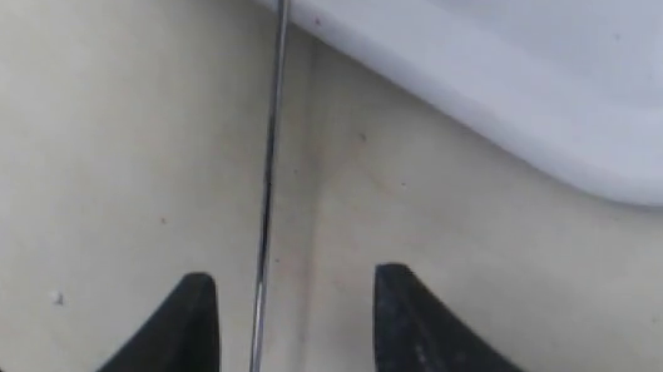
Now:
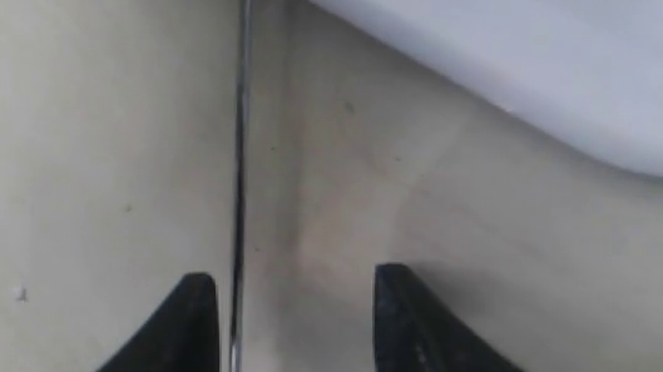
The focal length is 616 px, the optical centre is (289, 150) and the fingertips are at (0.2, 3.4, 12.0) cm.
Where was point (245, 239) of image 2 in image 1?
[267, 251]
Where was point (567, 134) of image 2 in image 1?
[547, 165]
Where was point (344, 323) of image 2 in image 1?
[353, 331]
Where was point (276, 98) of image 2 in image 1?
[299, 127]
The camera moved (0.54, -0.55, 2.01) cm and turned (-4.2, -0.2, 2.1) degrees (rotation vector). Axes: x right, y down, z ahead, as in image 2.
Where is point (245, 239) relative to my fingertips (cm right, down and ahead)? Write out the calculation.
Match in image 1: (267, 251)
Lens distortion: small
Without the rotation = (267, 251) rotated by (4.2, 0.2, -2.1) degrees = (272, 206)
Shift in y = 206 − 239 = -33 px
Pixels from centre = 206 − 150 = 56 px
Depth = (focal length × move down − pixels from centre × move ahead) / shift = (616 × (-0.55) − 56 × 2.01) / (-33) = (-338.8 − 112.56) / (-33) = -451.36 / (-33) = 13.7 cm
Right of the camera = (x − centre x) × depth / focal length = (245 − 289) × 13.7 / 616 = -1.0 cm
Down from the camera = (y − centre y) × depth / focal length = (239 − 150) × 13.7 / 616 = 2.0 cm
From the fingertips = (right, down, depth) − fingertips = (-1.0, 2.0, 13.7) − (0.2, 3.4, 12.0) = (-1.2, -1.4, 1.7) cm
Between the fingers? no
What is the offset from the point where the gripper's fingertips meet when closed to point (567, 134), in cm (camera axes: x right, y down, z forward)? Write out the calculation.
Match in image 1: (547, 165)
Lens distortion: small
Without the rotation = (547, 165) rotated by (4.2, 0.2, -2.1) degrees = (549, 110)
Shift in y = 110 − 134 = -24 px
Pixels from centre = 110 − 150 = -40 px
Depth = (focal length × move down − pixels from centre × move ahead) / shift = (616 × (-0.55) − (-40) × 2.01) / (-24) = (-338.8 − (-80.4)) / (-24) = -258.4 / (-24) = 10.8 cm
Right of the camera = (x − centre x) × depth / focal length = (567 − 289) × 10.8 / 616 = 4.9 cm
Down from the camera = (y − centre y) × depth / focal length = (134 − 150) × 10.8 / 616 = -0.3 cm
From the fingertips = (right, down, depth) − fingertips = (4.9, -0.3, 10.8) − (0.2, 3.4, 12.0) = (4.7, -3.7, -1.2) cm
Between the fingers? no
